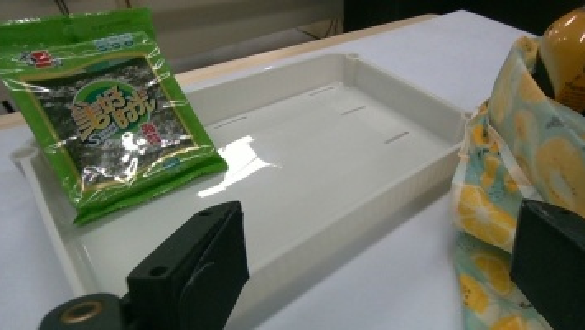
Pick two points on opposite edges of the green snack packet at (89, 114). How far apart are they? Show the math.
Actual size ~ 10.6 cm
Edge pixels: (38, 141), (170, 73)
Apparent size = sqrt((170 - 38)**2 + (141 - 73)**2) = 148 px
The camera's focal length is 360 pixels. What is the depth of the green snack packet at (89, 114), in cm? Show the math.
Depth = focal length * actual size / apparent size = 360 * 10.6 / 148 = 25.8 cm
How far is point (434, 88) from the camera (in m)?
0.444
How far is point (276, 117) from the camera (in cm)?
36.7
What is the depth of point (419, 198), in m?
0.295
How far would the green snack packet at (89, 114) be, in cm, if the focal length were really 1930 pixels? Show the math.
Depth = focal length * actual size / apparent size = 1930 * 10.6 / 148 = 138.2 cm
